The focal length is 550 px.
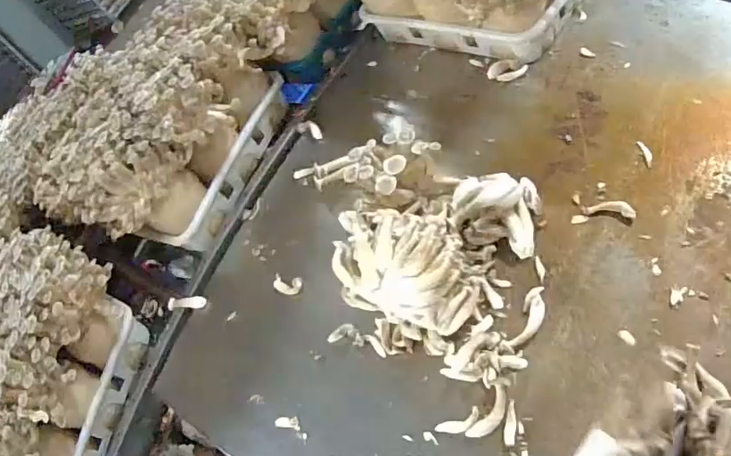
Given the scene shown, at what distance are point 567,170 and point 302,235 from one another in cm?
46.8

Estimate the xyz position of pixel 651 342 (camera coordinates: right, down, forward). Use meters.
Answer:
(0.369, 0.144, 0.628)

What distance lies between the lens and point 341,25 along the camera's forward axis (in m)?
1.203

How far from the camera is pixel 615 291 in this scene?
2.264 feet

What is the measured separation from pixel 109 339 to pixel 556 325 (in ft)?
2.717

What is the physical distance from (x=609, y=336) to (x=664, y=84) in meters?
0.459

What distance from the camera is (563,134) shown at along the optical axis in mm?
841

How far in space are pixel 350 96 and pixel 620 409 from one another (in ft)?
2.858

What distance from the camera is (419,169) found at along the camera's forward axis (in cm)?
86.1

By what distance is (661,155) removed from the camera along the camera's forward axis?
0.753 meters

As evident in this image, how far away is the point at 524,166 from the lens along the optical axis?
2.766ft

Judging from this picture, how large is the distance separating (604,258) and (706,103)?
0.337 metres

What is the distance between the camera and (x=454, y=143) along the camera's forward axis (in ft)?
3.109

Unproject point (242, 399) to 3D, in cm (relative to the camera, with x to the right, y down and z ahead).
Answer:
(-21.7, 27.9, 87.8)

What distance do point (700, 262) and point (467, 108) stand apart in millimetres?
495

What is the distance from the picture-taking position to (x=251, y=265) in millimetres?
1003

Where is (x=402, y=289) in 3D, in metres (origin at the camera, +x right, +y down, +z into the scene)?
(0.047, 0.079, 0.697)

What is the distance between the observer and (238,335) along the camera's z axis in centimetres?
92.7
